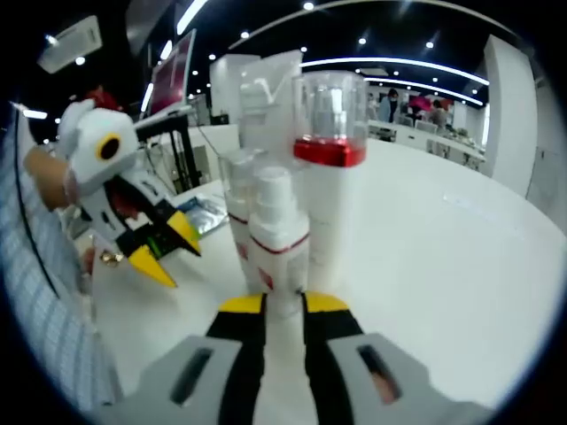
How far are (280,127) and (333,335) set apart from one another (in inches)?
4.53

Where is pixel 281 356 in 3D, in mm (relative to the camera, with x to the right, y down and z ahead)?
(-2, 109, 110)

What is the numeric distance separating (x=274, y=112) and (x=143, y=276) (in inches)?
9.04

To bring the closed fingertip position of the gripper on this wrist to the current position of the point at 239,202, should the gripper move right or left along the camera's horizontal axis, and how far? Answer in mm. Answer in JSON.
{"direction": "left", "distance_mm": 39}

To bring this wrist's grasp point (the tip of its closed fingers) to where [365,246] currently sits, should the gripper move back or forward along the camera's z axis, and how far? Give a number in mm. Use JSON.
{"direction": "forward", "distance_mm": 80}

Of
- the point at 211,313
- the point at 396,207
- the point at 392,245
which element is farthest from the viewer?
the point at 396,207

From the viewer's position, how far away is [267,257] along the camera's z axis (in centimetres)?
10.4

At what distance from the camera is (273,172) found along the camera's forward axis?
3.65 inches

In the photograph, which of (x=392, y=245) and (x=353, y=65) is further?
(x=353, y=65)

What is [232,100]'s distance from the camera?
10.983 ft

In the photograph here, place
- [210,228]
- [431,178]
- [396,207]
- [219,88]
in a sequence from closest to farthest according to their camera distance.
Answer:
[210,228] < [396,207] < [431,178] < [219,88]

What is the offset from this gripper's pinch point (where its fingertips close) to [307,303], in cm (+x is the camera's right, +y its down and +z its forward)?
(0.2, -0.4, -3.3)

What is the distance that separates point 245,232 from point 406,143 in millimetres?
2087

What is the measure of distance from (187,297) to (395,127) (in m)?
2.349

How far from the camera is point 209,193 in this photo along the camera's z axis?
35.3 centimetres

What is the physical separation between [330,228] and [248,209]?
0.165 ft

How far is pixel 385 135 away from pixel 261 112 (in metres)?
3.317

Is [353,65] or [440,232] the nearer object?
[440,232]

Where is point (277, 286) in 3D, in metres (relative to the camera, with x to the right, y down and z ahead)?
(-0.004, 0.046, 0.108)

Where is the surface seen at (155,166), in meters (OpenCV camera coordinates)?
(-1.086, -0.382, 1.272)

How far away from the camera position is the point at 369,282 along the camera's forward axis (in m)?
0.163

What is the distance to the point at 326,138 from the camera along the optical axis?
0.300 feet

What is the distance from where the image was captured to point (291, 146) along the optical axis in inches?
4.36

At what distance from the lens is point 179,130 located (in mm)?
539

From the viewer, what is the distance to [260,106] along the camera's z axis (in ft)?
0.357

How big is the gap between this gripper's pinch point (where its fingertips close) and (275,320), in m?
0.042

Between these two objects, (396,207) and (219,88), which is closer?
(396,207)
